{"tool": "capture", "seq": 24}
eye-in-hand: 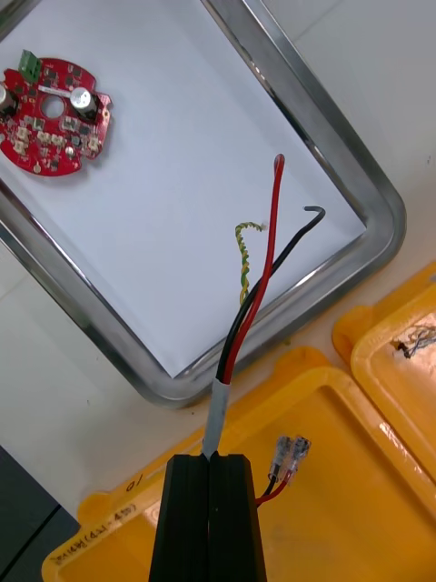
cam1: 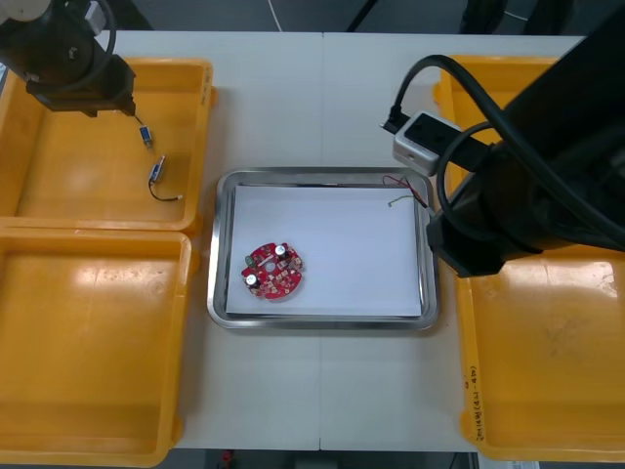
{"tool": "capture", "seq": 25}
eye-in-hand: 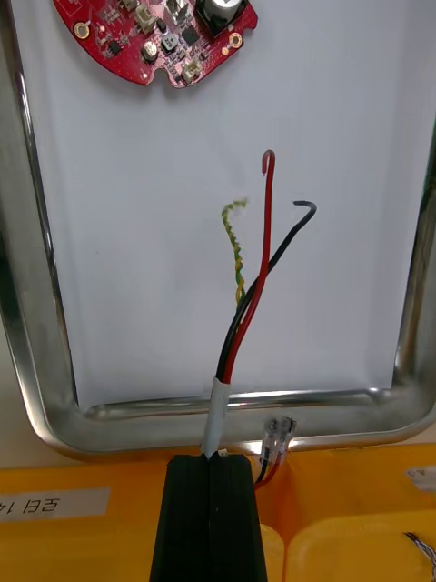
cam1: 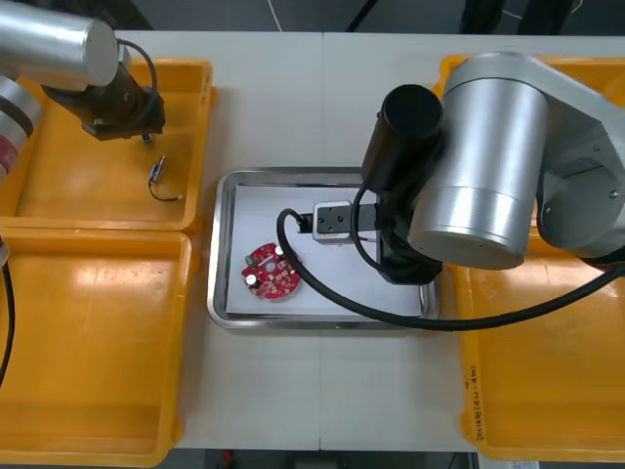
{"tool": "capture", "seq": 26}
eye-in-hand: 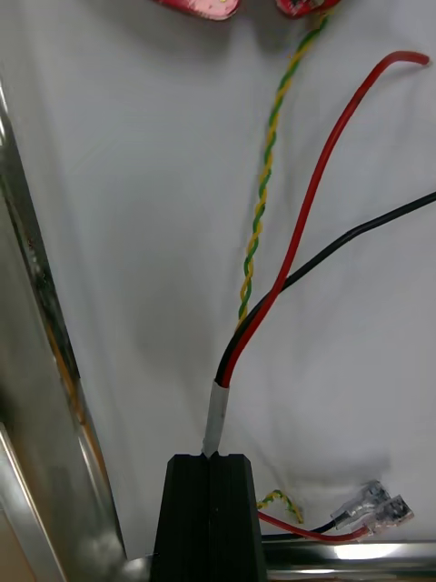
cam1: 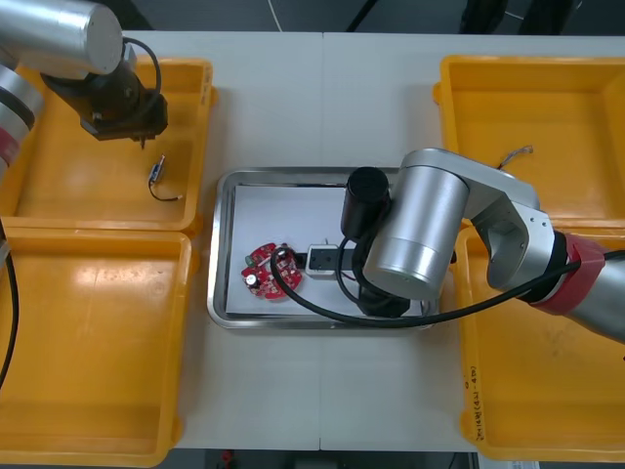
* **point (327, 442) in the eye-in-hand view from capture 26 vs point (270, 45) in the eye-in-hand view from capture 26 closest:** point (270, 45) in the eye-in-hand view from capture 26
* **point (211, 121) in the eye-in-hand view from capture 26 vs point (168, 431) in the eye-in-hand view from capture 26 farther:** point (168, 431) in the eye-in-hand view from capture 26
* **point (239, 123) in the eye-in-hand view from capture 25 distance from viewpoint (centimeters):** 18.6
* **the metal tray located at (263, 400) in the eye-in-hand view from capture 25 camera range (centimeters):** 24.3
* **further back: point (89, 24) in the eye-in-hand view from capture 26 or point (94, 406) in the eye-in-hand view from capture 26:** point (94, 406) in the eye-in-hand view from capture 26
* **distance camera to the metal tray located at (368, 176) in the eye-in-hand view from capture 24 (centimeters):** 26.4
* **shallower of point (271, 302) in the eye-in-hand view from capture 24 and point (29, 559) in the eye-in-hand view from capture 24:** point (271, 302) in the eye-in-hand view from capture 24
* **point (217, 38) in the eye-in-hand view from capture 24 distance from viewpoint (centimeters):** 27.3
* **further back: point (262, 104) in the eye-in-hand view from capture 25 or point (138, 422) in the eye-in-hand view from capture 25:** point (138, 422) in the eye-in-hand view from capture 25
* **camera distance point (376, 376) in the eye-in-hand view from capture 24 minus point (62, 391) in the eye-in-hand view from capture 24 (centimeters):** -7.9
